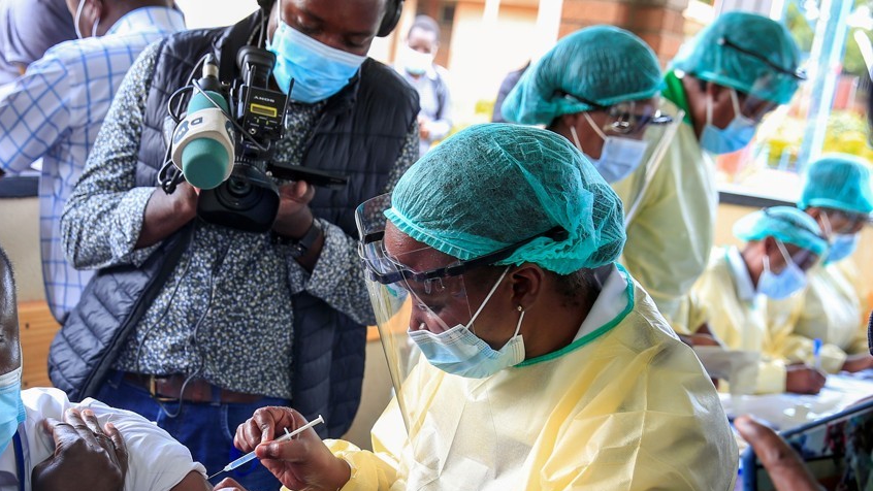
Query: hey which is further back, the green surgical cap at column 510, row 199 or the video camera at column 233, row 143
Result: The video camera is deeper.
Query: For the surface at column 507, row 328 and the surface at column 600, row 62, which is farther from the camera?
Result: It's the surface at column 600, row 62.
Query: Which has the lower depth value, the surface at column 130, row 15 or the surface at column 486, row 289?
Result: The closer one is the surface at column 486, row 289.
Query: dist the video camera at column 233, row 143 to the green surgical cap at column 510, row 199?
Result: 0.43m
